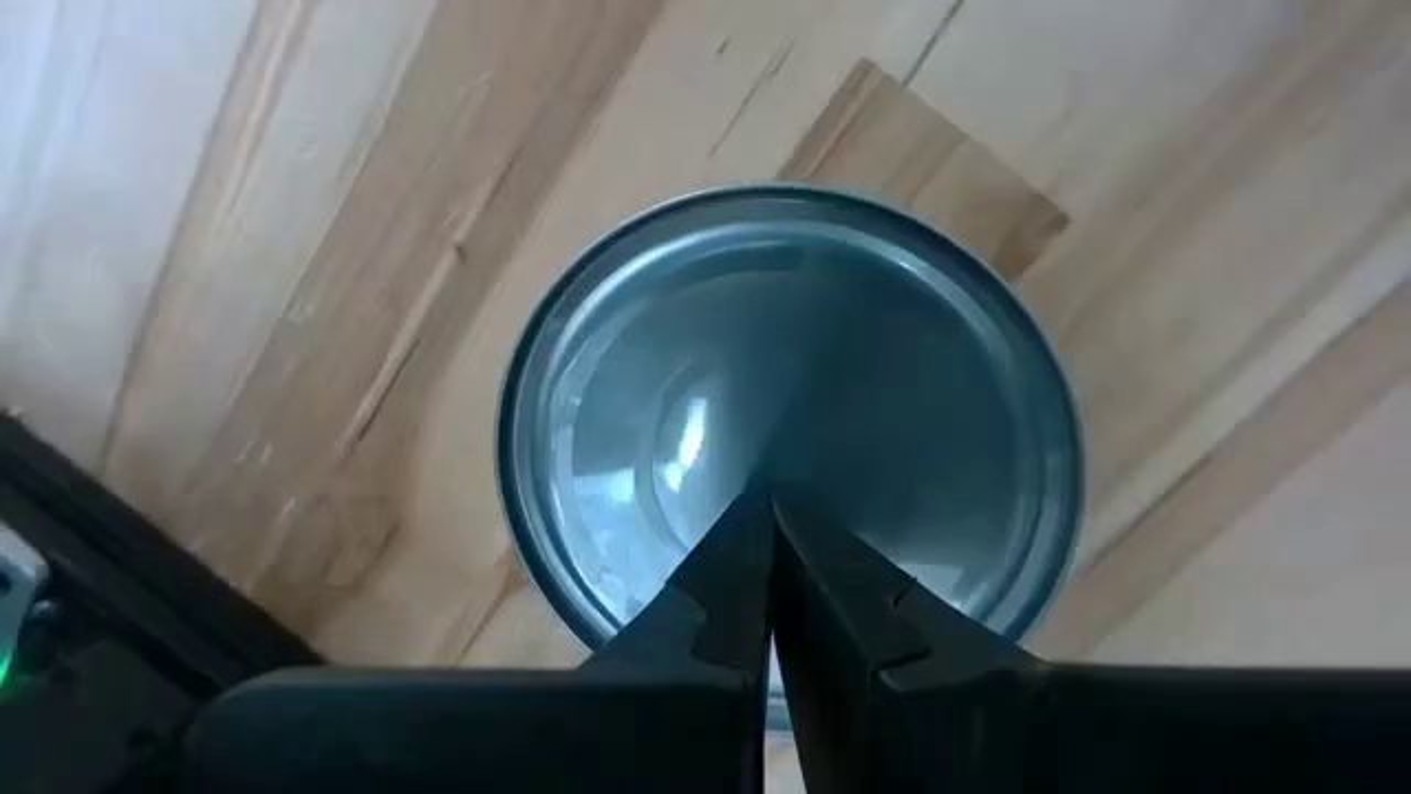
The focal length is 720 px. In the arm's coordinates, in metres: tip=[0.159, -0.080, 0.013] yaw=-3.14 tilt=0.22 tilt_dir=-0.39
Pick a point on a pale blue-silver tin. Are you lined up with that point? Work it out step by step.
Pale blue-silver tin: at (728, 398)
Where the gripper would land: (794, 461)
Offset right in the picture ≈ -0.011 m
Offset up in the picture ≈ 0.015 m
Picture right, in the arm's axes = (cos(yaw), sin(yaw)) = (cos(-3.14), sin(-3.14)) = (-1.000, -0.002)
Picture up, in the arm's axes = (-sin(yaw), cos(yaw)) = (0.002, -1.000)
Move = offset right × picture right + offset up × picture up = -0.011 × (-1.000, -0.002) + 0.015 × (0.002, -1.000) = (0.011, -0.015) m
Target = tip + move = (0.159, -0.080) + (0.011, -0.015) = (0.170, -0.095) m
Length of the move = √(0.011² + (-0.015)²) = 0.019 m
Lined up (within 0.02 m)? 0.019 < 0.02, so yes
